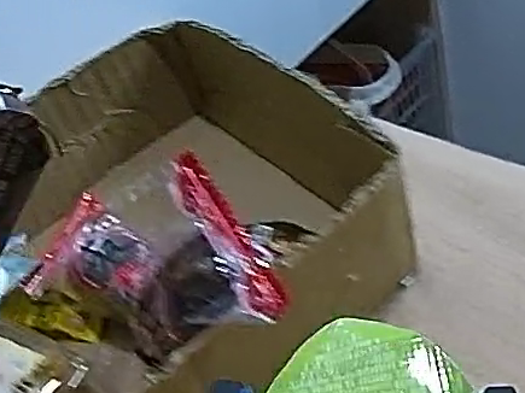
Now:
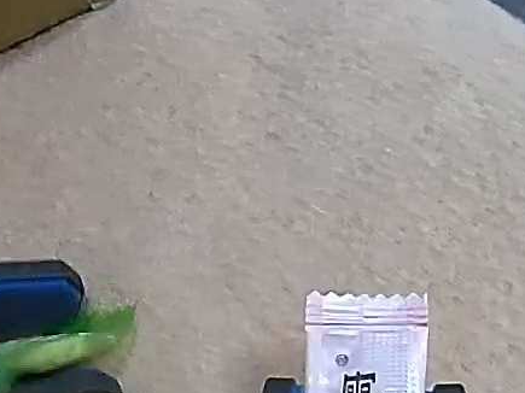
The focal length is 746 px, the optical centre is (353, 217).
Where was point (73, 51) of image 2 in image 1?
[411, 319]
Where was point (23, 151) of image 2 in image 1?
out of view
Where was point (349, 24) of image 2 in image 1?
out of view
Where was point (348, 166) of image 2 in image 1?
out of view
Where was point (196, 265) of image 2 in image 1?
out of view
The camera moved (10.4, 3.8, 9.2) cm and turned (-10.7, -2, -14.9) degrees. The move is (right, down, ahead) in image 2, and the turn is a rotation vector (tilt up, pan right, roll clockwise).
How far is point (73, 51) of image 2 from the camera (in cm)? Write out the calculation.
In image 1: (411, 319)
Lens distortion: too large to triangulate
Depth by eye ≈ 19.0 cm
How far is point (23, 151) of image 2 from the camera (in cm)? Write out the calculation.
In image 1: out of view, so can't triangulate
Depth by eye ≈ 17.2 cm
